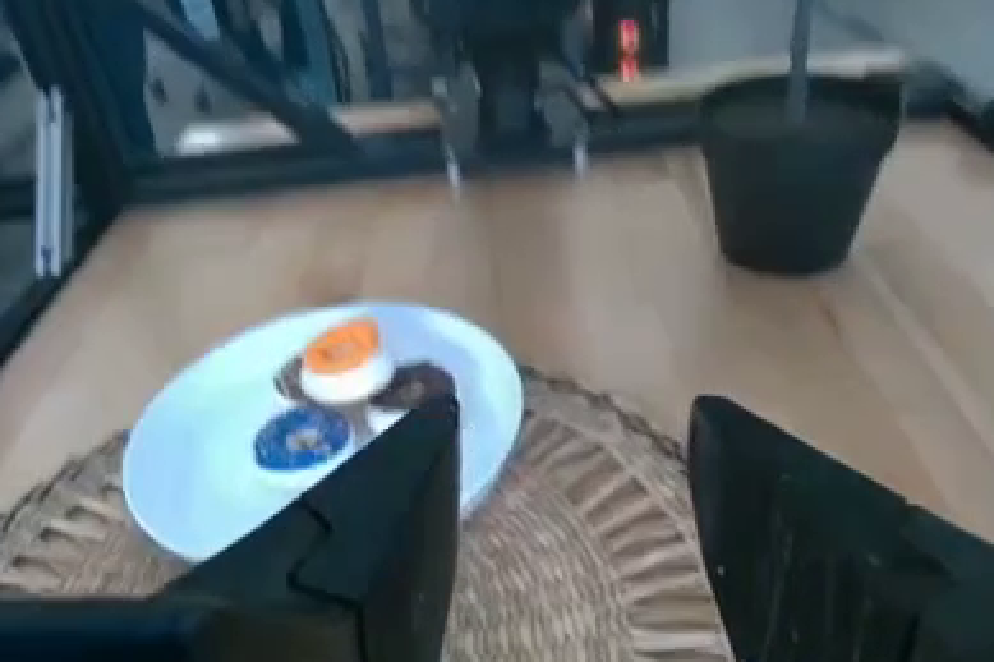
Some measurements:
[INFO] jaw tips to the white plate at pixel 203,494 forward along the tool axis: 25.0 centimetres
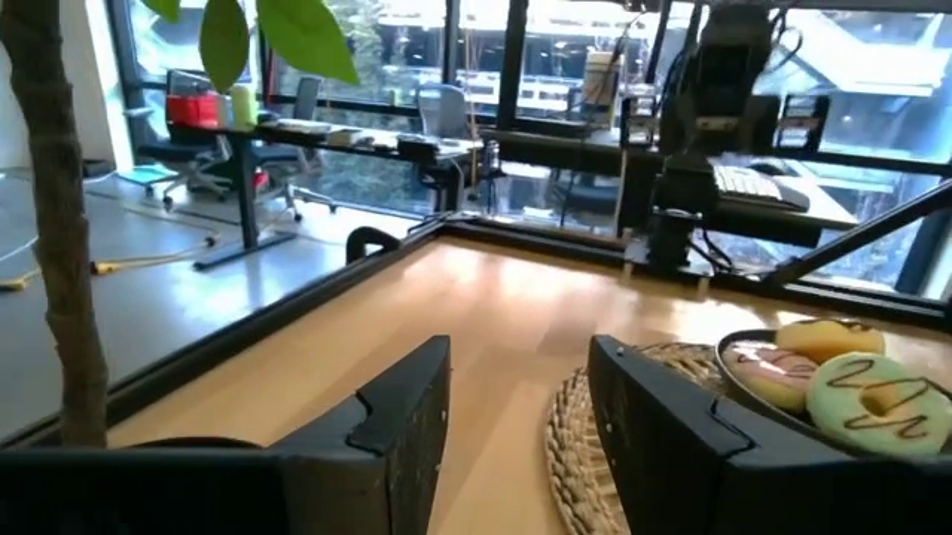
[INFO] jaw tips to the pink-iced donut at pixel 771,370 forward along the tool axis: 24.9 centimetres
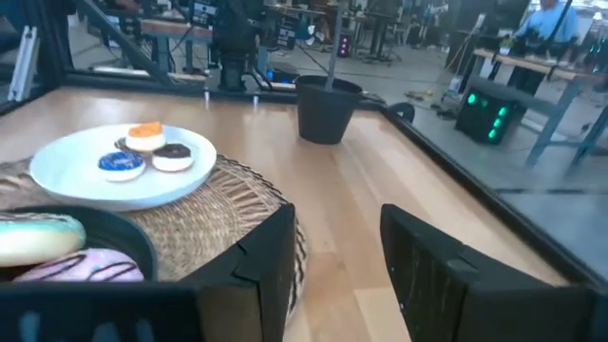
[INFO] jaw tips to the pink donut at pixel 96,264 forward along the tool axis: 8.0 centimetres
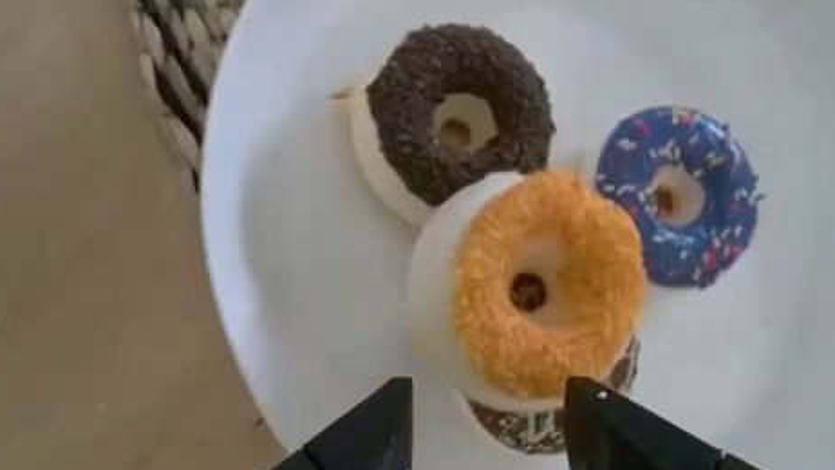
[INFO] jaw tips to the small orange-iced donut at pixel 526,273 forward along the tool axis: 1.8 centimetres
